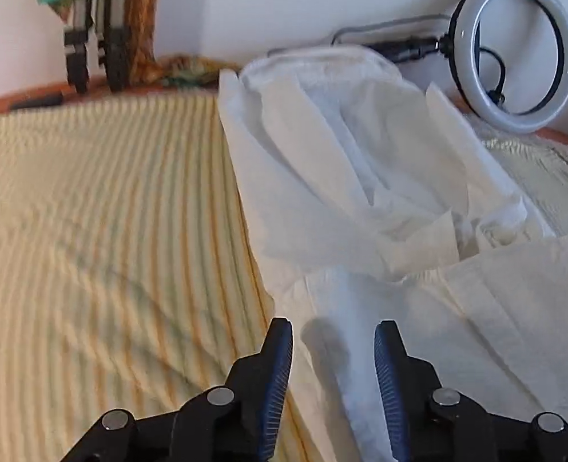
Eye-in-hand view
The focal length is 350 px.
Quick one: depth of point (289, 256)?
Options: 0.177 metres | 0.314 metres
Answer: 0.177 metres
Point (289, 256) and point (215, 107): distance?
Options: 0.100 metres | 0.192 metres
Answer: 0.192 metres
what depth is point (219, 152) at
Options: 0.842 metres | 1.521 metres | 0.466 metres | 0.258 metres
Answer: 0.258 metres
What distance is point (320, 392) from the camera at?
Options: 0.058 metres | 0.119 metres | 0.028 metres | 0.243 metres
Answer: 0.119 metres
